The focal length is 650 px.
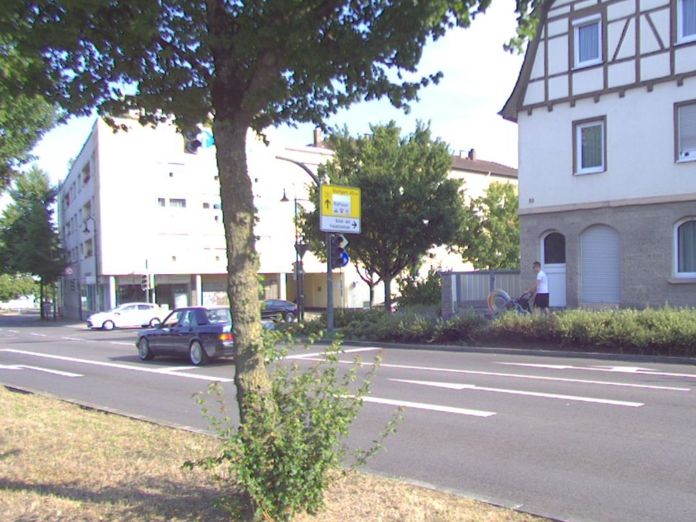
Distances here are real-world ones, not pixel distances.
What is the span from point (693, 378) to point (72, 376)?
12256mm

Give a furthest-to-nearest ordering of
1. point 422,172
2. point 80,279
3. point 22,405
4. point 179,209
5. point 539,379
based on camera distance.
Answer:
point 80,279 > point 179,209 > point 422,172 > point 539,379 > point 22,405

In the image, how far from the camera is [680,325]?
43.5 ft

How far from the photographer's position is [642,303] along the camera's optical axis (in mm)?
16762

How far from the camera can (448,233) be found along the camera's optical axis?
2604 centimetres

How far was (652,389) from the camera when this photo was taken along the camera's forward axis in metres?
9.61

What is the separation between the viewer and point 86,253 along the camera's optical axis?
5526 centimetres

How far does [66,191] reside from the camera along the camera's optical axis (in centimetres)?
6830

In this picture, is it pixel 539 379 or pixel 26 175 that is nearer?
pixel 539 379

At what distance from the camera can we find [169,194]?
151 feet

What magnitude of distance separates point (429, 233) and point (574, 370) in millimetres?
14446

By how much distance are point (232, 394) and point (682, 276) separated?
12083 mm

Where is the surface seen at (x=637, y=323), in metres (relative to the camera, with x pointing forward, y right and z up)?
(14.19, 6.68, -1.38)

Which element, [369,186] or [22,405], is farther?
[369,186]

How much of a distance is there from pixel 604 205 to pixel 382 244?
1432cm

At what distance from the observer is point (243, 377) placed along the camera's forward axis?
13.3m

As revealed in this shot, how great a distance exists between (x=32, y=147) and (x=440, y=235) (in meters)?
16.1

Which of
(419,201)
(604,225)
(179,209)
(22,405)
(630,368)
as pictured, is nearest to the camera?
(22,405)

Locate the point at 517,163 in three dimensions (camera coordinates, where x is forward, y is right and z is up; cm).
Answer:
(1967, 526, 294)

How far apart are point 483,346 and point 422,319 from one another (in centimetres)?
251

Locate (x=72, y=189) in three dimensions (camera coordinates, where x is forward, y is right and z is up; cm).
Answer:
(6282, -2449, 618)

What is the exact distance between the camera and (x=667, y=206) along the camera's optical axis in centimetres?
1634

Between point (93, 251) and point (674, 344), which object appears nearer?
point (674, 344)
